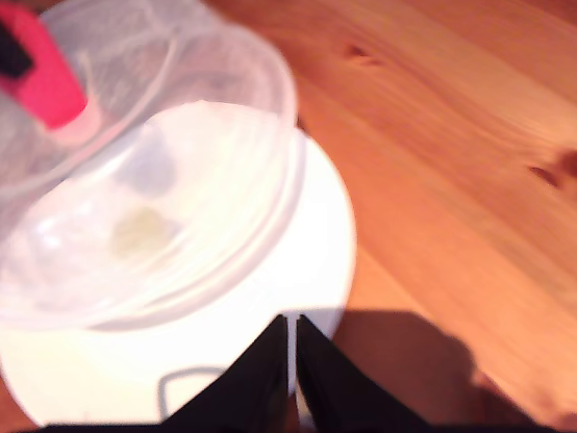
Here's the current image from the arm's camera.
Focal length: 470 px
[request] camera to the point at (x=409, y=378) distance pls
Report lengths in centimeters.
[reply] 21.3 centimeters
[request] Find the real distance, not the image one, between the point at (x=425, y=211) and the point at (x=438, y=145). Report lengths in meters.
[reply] 0.043 meters
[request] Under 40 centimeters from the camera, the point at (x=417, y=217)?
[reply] yes
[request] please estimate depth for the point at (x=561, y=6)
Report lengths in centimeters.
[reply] 29.6 centimeters
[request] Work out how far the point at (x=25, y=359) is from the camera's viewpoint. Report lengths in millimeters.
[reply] 245 millimeters
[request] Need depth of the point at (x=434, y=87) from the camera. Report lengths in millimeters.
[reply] 288 millimeters
